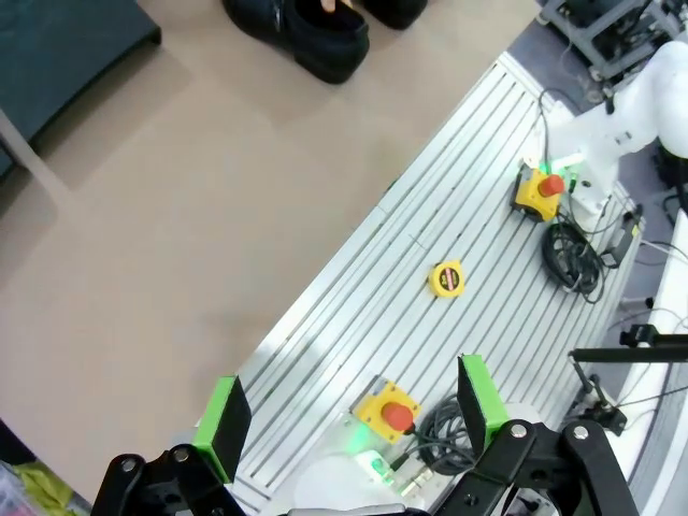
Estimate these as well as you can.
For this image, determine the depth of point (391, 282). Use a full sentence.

In this image, the depth of point (391, 282) is roughly 0.634 m.

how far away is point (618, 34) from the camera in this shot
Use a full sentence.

Relative to the camera, point (618, 34) sits at a depth of 1.764 m.

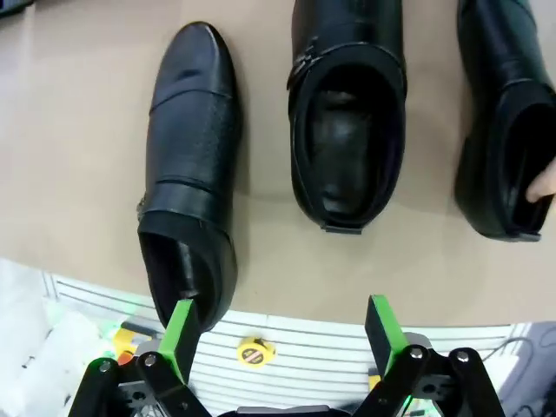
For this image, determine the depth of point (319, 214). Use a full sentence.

In this image, the depth of point (319, 214) is roughly 0.203 m.

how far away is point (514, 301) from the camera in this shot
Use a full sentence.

Relative to the camera, point (514, 301) sits at a depth of 0.304 m.

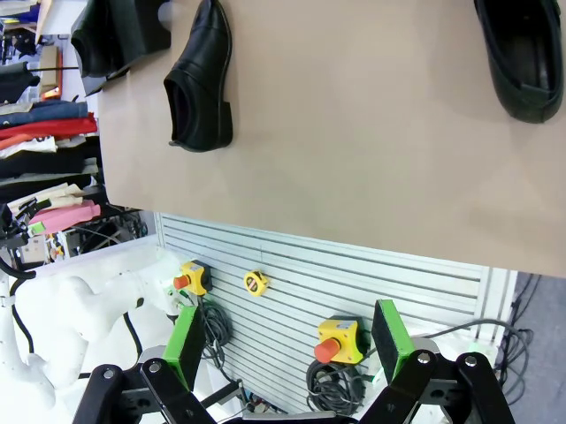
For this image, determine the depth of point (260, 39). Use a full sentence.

In this image, the depth of point (260, 39) is roughly 0.434 m.

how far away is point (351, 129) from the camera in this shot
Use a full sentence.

Relative to the camera, point (351, 129) sits at a depth of 0.379 m.

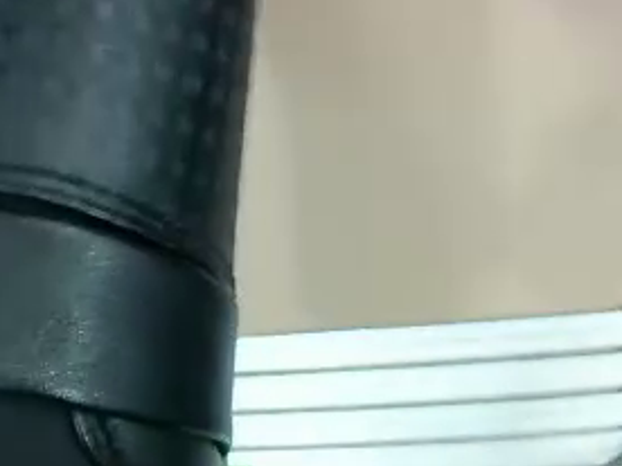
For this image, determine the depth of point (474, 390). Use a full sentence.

In this image, the depth of point (474, 390) is roughly 0.564 m.

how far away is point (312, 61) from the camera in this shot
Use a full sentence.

Relative to the camera, point (312, 61) sits at a depth of 0.394 m.

